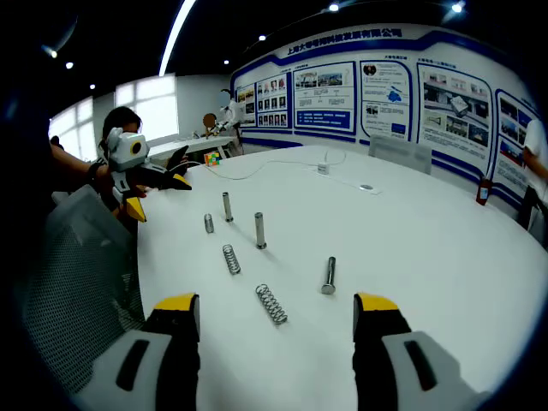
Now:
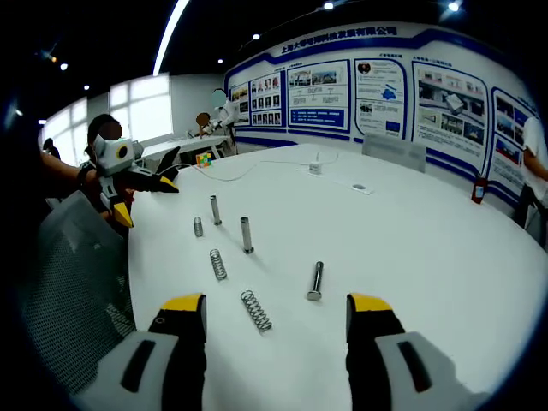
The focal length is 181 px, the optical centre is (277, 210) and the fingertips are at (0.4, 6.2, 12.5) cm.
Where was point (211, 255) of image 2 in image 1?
[224, 250]
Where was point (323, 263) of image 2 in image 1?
[335, 258]
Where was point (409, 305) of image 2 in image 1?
[415, 304]
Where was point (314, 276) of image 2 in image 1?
[327, 271]
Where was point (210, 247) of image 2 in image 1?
[222, 242]
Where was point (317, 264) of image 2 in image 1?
[329, 259]
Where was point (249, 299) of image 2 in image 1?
[264, 292]
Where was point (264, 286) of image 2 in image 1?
[278, 280]
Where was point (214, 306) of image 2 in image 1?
[227, 301]
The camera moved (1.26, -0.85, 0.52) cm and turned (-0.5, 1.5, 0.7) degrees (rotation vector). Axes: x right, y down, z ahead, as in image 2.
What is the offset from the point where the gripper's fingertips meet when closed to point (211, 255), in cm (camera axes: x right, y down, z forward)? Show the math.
Match in image 1: (224, 250)
Lens distortion: small
With the camera's turn undone = (224, 250) rotated by (0.5, -1.5, -0.7) degrees = (219, 249)
Shift in x = 219 − 211 = 8 px, too small to triangulate
Depth ≈ 25.3 cm
Right of the camera ≈ -9.8 cm
Down from the camera ≈ 6.7 cm
From the fingertips = (right, down, depth) − fingertips = (-9.8, 6.7, 25.3) − (0.4, 6.2, 12.5) = (-10.2, 0.5, 12.8) cm
If I closed now, would that point be between the fingertips? no
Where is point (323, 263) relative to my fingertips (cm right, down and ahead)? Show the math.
Match in image 1: (335, 258)
Lens distortion: small
With the camera's turn undone = (335, 258) rotated by (0.5, -1.5, -0.7) degrees = (330, 255)
Shift in y = 255 − 263 = -8 px, too small to triangulate
Depth ≈ 24.8 cm
Right of the camera ≈ 6.8 cm
Down from the camera ≈ 7.6 cm
From the fingertips = (right, down, depth) − fingertips = (6.8, 7.6, 24.8) − (0.4, 6.2, 12.5) = (6.4, 1.4, 12.3) cm
If I closed now, would that point be between the fingertips? no
